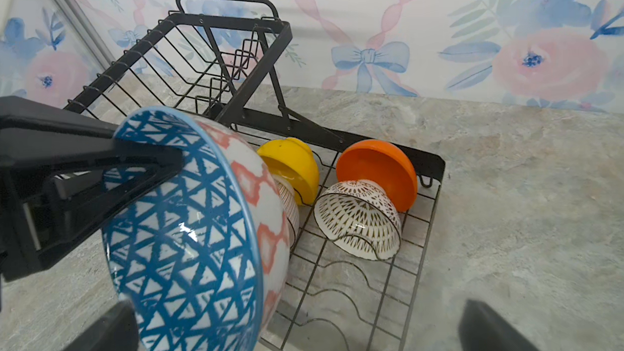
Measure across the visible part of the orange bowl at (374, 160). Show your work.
Physical span ~ 10.4 cm
Opposite edges: (345, 151), (417, 189)
Span in the image = sqrt((417 - 345)**2 + (189 - 151)**2) = 81 px
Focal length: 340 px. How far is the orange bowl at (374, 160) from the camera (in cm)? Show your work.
Distance = focal length * physical span / span in the image = 340 * 10.4 / 81 = 43.7 cm
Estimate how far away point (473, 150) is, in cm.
53.4
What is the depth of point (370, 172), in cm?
46.2
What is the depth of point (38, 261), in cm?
15.4
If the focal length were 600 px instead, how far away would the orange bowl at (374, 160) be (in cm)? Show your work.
Distance = focal length * physical span / span in the image = 600 * 10.4 / 81 = 77.0 cm
